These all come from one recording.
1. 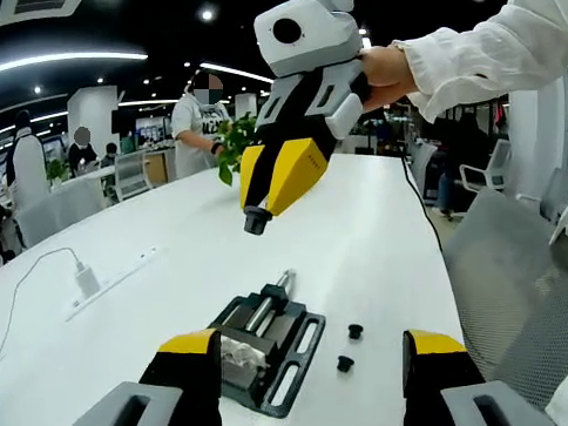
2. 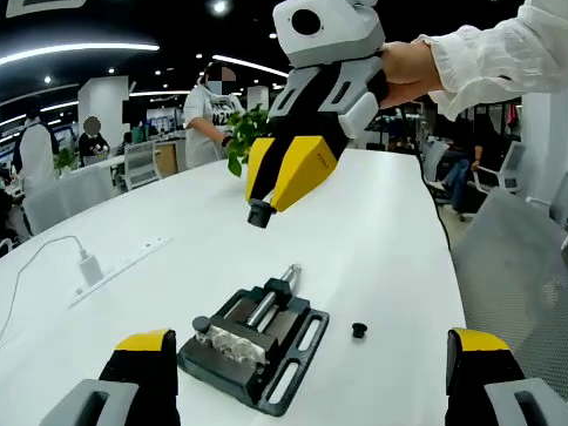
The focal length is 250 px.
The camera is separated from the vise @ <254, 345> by 0.2 m.
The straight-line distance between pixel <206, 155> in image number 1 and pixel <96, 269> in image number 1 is 1.3 m.
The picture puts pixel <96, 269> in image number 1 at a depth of 0.4 m.
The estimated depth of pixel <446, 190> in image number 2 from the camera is 2.3 m.
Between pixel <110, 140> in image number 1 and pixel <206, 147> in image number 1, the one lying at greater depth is pixel <110, 140> in image number 1.
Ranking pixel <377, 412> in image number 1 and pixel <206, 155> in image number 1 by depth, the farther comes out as pixel <206, 155> in image number 1.
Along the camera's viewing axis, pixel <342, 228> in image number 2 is 0.6 m out.
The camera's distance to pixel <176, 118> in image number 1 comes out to 1.5 m.
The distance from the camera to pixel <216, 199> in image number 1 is 0.9 m.
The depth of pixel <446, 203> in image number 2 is 2.3 m.
